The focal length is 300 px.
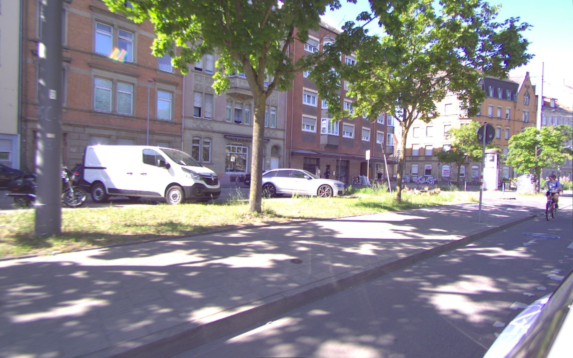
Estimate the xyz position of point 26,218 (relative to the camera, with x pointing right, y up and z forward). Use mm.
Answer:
(-4479, -718, 5174)

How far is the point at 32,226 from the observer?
5.01 metres

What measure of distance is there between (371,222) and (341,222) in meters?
0.80

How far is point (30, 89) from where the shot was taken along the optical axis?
1721cm

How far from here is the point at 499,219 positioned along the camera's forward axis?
31.2 feet

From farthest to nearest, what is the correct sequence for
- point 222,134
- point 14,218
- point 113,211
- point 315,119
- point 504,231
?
point 315,119
point 222,134
point 504,231
point 113,211
point 14,218

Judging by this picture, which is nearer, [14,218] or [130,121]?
[14,218]

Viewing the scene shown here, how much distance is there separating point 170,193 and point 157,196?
0.57 meters

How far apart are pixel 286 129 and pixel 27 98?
1918 cm

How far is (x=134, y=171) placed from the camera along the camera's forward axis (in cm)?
993

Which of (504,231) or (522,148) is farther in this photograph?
(522,148)

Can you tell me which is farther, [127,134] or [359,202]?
[127,134]

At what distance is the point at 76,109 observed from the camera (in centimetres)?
1863

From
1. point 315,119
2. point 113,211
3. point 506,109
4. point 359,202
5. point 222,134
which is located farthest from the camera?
point 506,109

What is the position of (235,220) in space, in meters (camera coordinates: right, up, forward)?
(-1.08, -0.98, 6.84)

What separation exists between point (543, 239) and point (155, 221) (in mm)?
9230

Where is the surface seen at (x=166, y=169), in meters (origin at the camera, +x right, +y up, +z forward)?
(-3.76, 0.21, 9.63)

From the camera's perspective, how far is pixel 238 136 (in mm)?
25825

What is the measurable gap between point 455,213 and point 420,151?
159 ft

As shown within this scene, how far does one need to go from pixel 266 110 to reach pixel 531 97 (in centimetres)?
6745

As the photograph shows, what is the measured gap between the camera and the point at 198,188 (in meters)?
9.46

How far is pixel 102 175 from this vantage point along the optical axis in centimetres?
1029

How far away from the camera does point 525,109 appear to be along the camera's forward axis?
54.1 m
